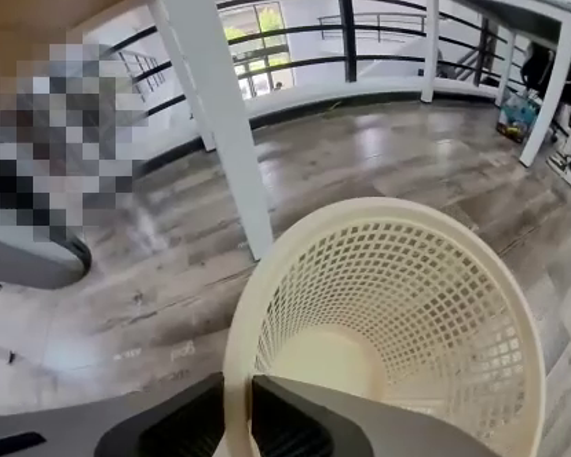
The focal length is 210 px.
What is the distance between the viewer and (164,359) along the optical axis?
0.334m

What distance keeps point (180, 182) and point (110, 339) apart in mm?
663

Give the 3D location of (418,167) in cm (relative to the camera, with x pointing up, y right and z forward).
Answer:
(22.8, 47.3, 70.7)

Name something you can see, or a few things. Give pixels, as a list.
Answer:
- basket (402, 320)

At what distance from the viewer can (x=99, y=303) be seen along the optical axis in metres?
0.441

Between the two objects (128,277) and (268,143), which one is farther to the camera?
(268,143)

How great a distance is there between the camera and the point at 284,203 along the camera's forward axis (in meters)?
0.634

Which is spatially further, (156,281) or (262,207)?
(156,281)

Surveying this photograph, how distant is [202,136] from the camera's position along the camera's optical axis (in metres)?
0.910

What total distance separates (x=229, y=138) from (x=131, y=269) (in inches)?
20.55

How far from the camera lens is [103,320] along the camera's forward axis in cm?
40.2

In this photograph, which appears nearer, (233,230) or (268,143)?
(233,230)

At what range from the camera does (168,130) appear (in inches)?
42.20

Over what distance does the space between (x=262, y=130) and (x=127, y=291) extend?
3.110 ft

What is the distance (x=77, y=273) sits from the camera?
0.077m

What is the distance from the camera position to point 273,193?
2.210 feet

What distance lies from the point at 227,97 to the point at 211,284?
389mm

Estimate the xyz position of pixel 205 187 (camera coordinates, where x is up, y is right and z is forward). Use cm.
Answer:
(16.2, -29.4, 75.2)
